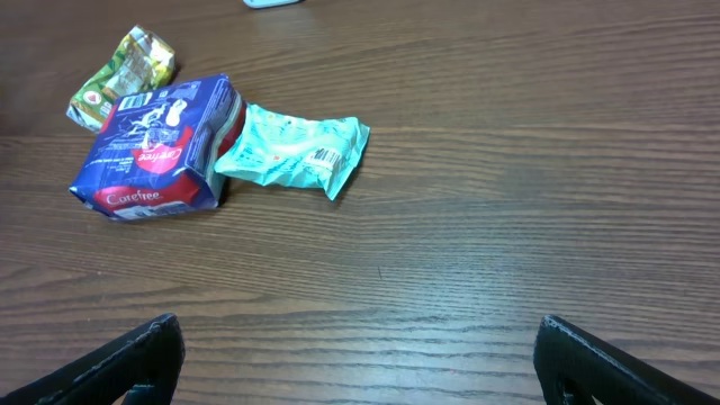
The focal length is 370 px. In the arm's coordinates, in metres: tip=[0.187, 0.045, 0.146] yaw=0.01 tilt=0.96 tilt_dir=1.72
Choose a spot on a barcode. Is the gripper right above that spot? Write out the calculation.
Barcode: at (133, 101)
Where the gripper would land: (406, 377)
Gap right in the image ≈ -0.243 m
Gap up in the image ≈ 0.237 m
Image right, in the arm's axes = (cos(yaw), sin(yaw)) = (cos(0.01), sin(0.01)) = (1.000, 0.010)
Image up, in the arm's axes = (-sin(yaw), cos(yaw)) = (-0.010, 1.000)
Move = gap right × image right + gap up × image up = -0.243 × (1.000, 0.010) + 0.237 × (-0.010, 1.000) = (-0.245, 0.235) m
Goal = tip + move = (0.187, 0.045) + (-0.245, 0.235) = (-0.058, 0.280) m
Distance to move = √((-0.245)² + 0.235²) = 0.339 m
Lined up (within 0.02 m)? 0.339 ≥ 0.02, so no
